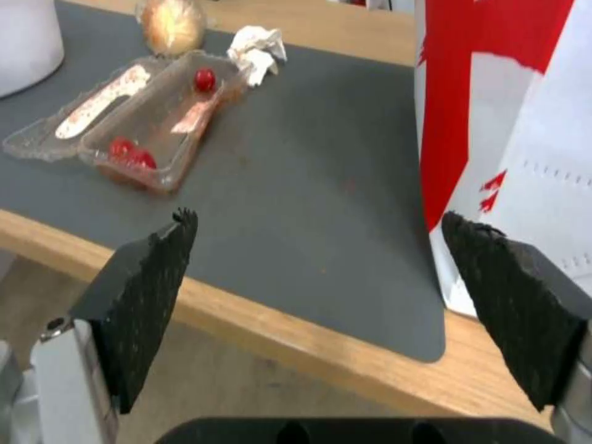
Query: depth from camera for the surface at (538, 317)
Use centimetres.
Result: ~8.1 cm
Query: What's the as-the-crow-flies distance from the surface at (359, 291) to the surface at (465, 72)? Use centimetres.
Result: ~13.5 cm
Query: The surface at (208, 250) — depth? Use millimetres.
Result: ~257 mm
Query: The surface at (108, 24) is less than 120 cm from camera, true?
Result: Yes
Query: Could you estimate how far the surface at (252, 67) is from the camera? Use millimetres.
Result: ~395 mm
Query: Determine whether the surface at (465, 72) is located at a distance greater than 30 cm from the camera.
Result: No
